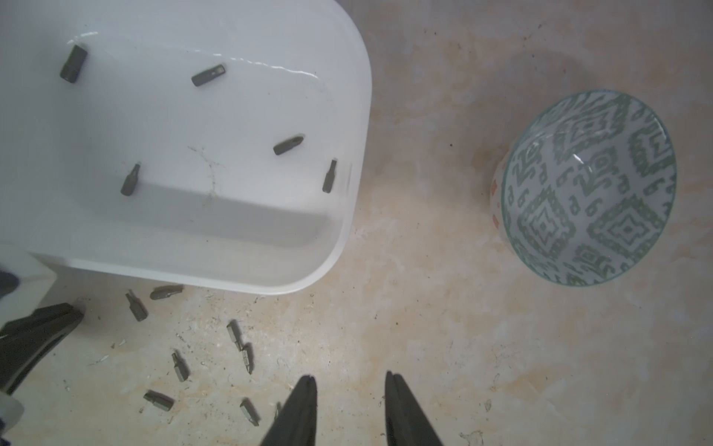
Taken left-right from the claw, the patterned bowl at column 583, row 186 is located 18.5cm to the right.
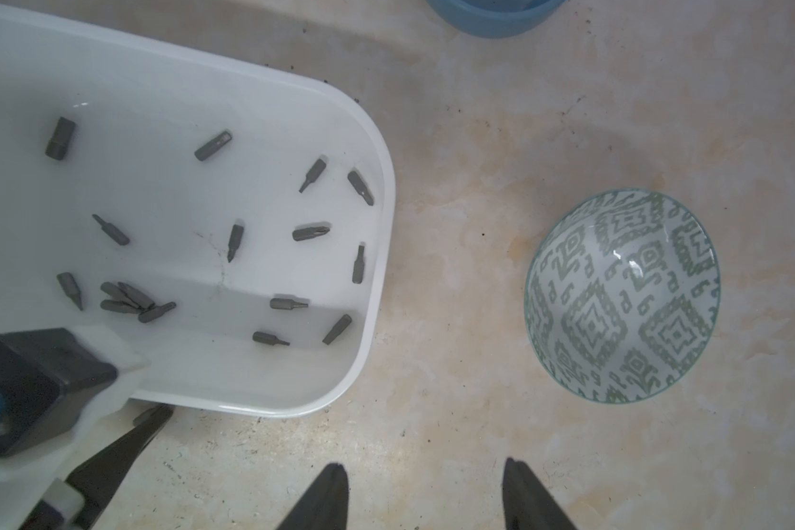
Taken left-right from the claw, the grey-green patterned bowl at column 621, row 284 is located 13.9cm to the right.
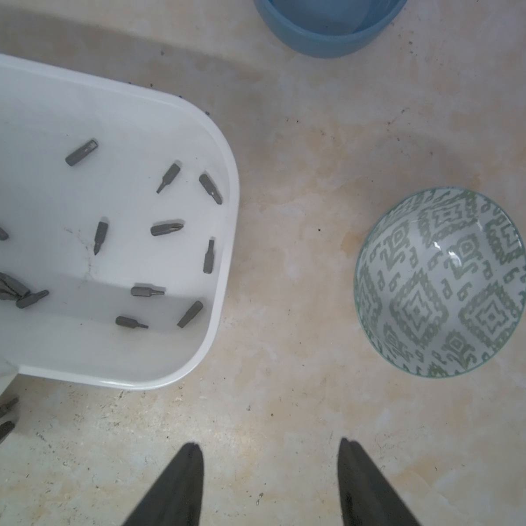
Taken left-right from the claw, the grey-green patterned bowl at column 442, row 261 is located 13.6cm to the right.
